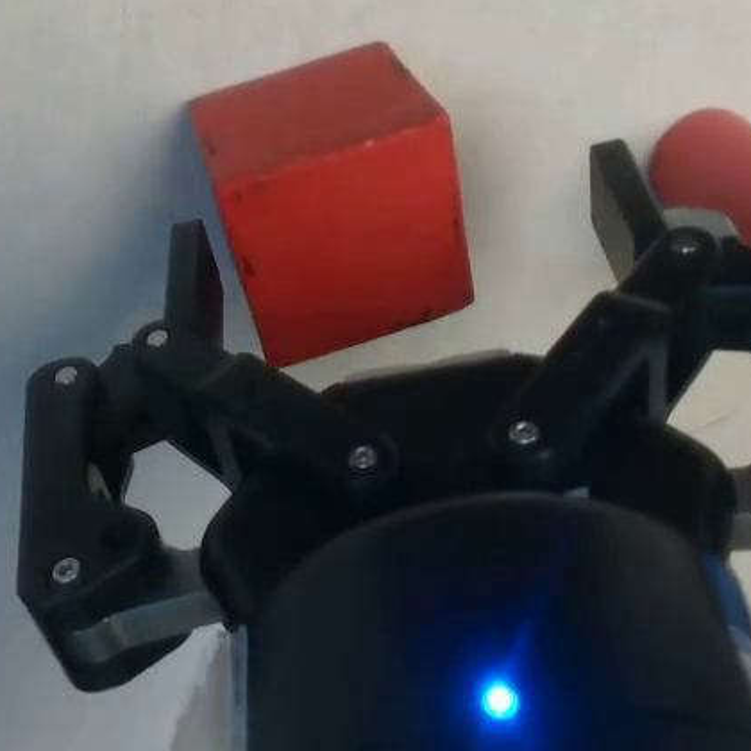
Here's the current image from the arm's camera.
**What distance is the red cube at (328, 154) from the camera at?**
21.9 cm

**Set the gripper width for the red cube at (328, 154): how wide is it?**
4.8 cm

**Depth to the red cylinder at (714, 163), please.**
26.8 cm

